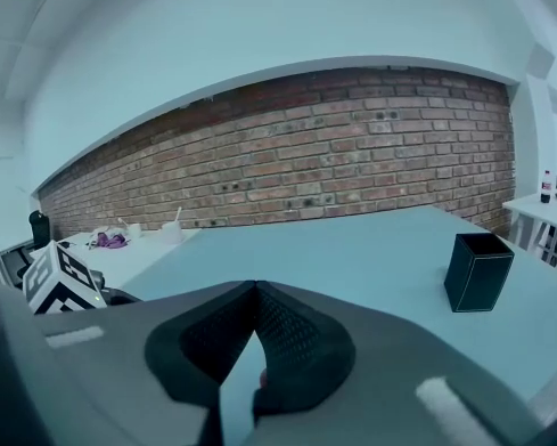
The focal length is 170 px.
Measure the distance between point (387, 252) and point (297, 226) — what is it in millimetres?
380

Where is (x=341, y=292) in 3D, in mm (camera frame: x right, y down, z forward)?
(131, 145, 349)

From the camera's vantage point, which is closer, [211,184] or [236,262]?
[236,262]

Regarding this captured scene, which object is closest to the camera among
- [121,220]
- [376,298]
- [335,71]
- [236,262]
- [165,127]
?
[376,298]

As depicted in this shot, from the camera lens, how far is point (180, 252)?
2.014ft

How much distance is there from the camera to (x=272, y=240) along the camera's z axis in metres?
0.65

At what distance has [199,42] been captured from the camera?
1.488ft

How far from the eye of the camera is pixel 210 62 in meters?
0.49

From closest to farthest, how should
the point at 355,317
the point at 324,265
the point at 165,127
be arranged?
the point at 355,317 < the point at 324,265 < the point at 165,127

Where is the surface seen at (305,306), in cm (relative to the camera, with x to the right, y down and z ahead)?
(1.4, 4.1, 8.2)

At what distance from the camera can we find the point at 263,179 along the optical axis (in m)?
0.77

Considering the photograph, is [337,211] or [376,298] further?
[337,211]

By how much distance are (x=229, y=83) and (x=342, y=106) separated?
49.0 centimetres

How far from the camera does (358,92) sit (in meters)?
0.60

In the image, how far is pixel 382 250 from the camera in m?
0.47

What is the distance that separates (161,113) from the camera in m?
0.64

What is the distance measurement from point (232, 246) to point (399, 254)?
533 millimetres

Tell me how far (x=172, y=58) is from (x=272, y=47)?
47.4cm

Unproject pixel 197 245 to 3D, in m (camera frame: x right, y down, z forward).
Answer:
(-0.331, 0.101, 0.669)

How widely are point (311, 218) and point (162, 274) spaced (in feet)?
2.10

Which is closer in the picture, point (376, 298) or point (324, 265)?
point (376, 298)

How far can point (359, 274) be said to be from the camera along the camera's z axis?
15.45 inches

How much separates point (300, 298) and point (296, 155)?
2.336 feet
